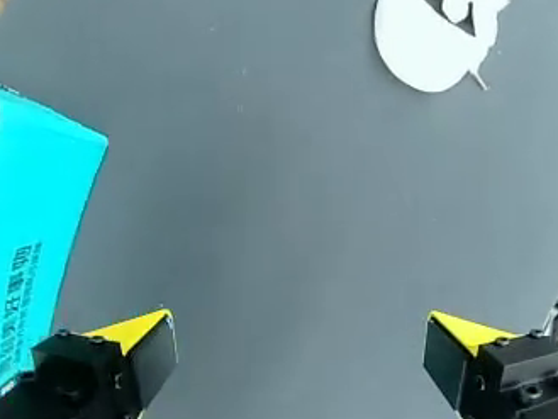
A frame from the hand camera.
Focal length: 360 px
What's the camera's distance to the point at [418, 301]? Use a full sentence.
The image puts the point at [418, 301] at a depth of 0.295 meters.
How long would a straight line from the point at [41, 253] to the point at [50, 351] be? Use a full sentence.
The distance of the point at [41, 253] from the point at [50, 351] is about 0.205 meters.
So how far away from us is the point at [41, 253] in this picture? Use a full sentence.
The estimated depth of the point at [41, 253] from the camera is 0.227 meters.
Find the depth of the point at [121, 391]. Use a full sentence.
Looking through the camera, the point at [121, 391] is about 0.074 meters away.
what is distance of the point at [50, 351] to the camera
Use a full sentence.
Seen from the camera, the point at [50, 351] lies at a depth of 0.066 meters.
